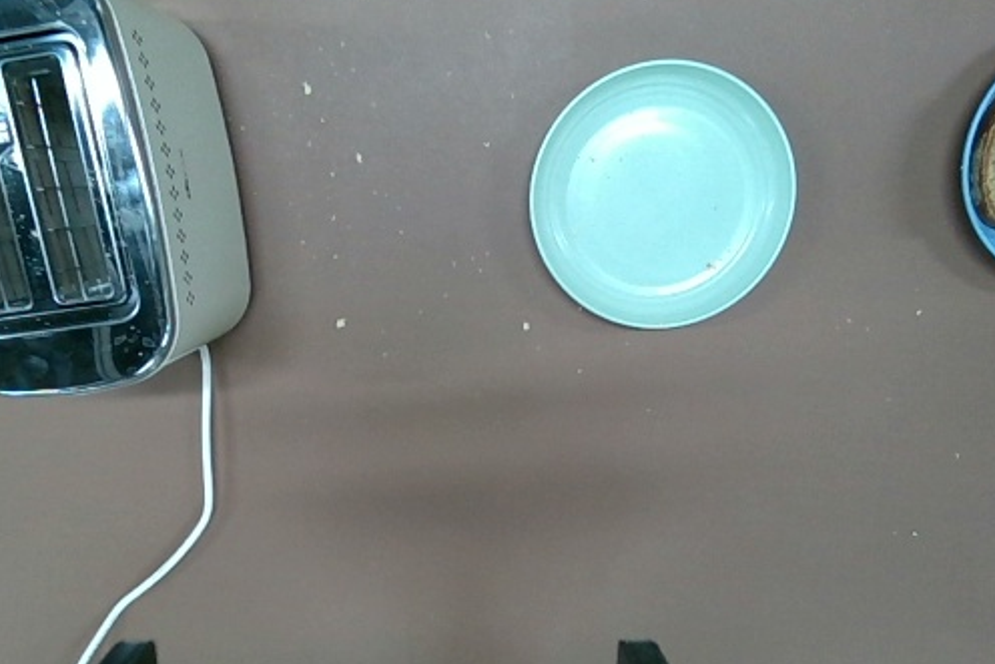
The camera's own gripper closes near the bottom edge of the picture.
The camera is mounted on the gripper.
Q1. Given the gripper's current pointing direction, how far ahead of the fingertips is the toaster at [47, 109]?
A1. 311 mm

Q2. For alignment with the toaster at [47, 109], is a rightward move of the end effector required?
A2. no

